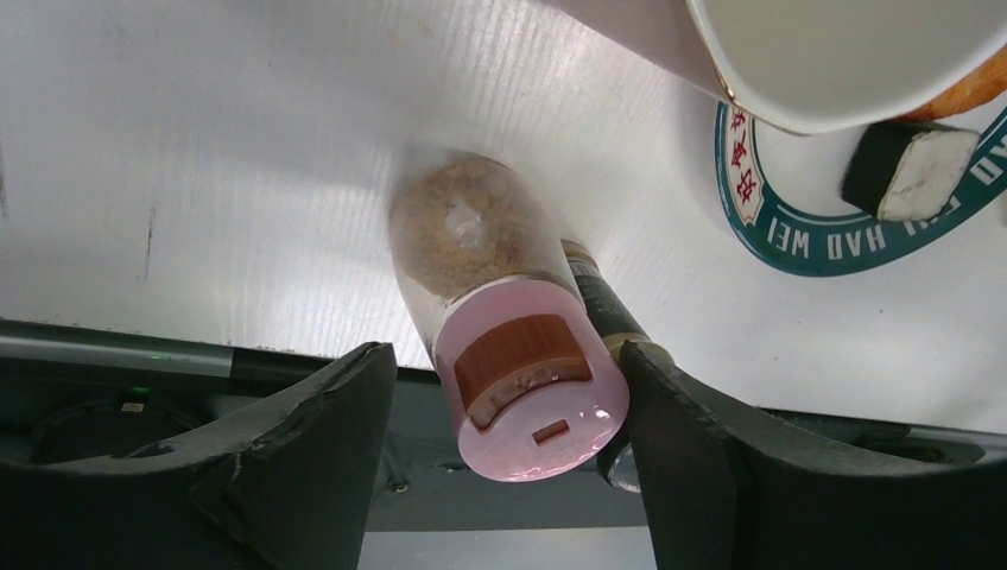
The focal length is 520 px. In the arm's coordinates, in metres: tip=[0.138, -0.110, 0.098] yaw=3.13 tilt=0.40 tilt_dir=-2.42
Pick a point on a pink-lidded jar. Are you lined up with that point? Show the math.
Pink-lidded jar: at (536, 392)
Where the gripper would land: (504, 353)
Gap right in the image ≈ -0.001 m
Gap up in the image ≈ 0.012 m, after correcting for the viewing angle (in raw pixels, the point is below the landing spot)
Image right, in the arm's axes = (cos(yaw), sin(yaw)) = (cos(3.13), sin(3.13)) = (-1.000, 0.012)
Image up, in the arm's axes = (-sin(yaw), cos(yaw)) = (-0.012, -1.000)
Move = gap right × image right + gap up × image up = -0.001 × (-1.000, 0.012) + 0.012 × (-0.012, -1.000) = (0.001, -0.012) m
New position = tip + move = (0.138, -0.110) + (0.001, -0.012) = (0.139, -0.122) m
Distance to move = √(0.001² + (-0.012)²) = 0.012 m
Lined up (within 0.02 m)? 0.012 < 0.02, so yes
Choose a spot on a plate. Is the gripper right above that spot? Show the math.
Plate: at (805, 232)
Where the gripper would land: (504, 353)
Gap right in the image ≈ 0.170 m
Gap up in the image ≈ -0.018 m, after correcting for the viewing angle (in raw pixels, the point is above the landing spot)
Image right, in the arm's axes = (cos(yaw), sin(yaw)) = (cos(3.13), sin(3.13)) = (-1.000, 0.012)
Image up, in the arm's axes = (-sin(yaw), cos(yaw)) = (-0.012, -1.000)
Move = gap right × image right + gap up × image up = 0.170 × (-1.000, 0.012) + (-0.018) × (-0.012, -1.000) = (-0.170, 0.020) m
New position = tip + move = (0.138, -0.110) + (-0.170, 0.020) = (-0.032, -0.090) m
Distance to move = √((-0.170)² + 0.020²) = 0.171 m
Lined up (within 0.02 m)? 0.171 ≥ 0.02, so no
